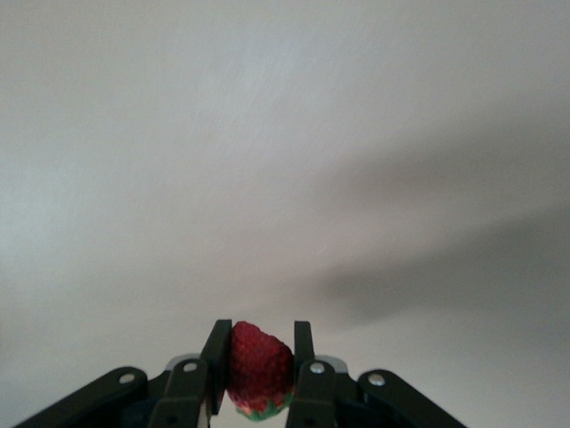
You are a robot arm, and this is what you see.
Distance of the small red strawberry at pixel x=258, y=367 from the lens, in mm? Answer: It's 134 mm away.
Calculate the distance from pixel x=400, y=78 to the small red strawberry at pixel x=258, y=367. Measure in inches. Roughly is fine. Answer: Close to 6 in.
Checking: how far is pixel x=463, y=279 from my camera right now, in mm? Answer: That's 205 mm.
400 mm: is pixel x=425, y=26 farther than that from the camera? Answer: no
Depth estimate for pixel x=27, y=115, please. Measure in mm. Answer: Looks like 249 mm.
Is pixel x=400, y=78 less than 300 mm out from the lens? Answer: yes
